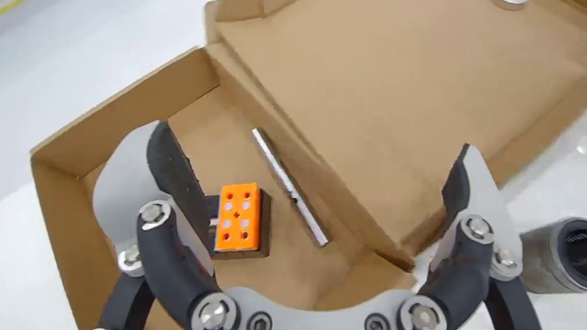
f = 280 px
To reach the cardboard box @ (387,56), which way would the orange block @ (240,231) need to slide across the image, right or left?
right
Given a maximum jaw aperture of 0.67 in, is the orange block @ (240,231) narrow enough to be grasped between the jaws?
no
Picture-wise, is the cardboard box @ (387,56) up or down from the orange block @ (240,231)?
up
